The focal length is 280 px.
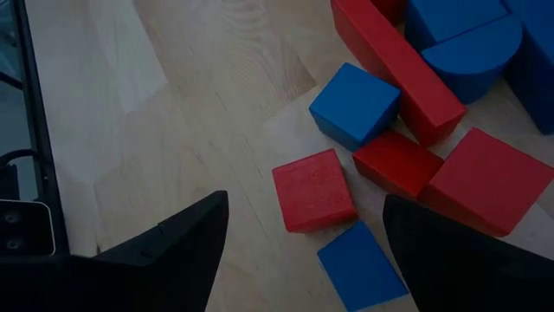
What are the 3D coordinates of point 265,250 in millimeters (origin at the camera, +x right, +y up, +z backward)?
(-7, -50, -151)

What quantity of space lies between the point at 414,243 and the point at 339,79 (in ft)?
0.263

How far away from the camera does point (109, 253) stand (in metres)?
0.062

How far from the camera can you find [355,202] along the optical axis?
14.3 cm

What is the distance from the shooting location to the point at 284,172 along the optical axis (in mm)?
127

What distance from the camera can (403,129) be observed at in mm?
144

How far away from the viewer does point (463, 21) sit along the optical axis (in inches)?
4.79

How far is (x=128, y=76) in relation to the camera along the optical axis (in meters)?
0.226

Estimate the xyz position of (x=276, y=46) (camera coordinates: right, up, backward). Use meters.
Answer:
(-0.002, 0.074, -0.187)

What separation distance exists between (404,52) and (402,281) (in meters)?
0.101

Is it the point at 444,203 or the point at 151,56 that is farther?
the point at 151,56

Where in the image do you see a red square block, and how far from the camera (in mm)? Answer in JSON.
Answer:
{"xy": [313, 188], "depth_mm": 120}

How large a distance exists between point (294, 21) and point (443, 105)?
116 mm

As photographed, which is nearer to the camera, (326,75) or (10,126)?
(326,75)

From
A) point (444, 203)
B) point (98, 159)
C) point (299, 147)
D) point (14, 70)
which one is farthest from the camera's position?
point (14, 70)

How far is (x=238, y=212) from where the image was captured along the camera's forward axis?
6.37 inches

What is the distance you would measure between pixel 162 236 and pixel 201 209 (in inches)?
0.75

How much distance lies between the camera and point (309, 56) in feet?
0.578
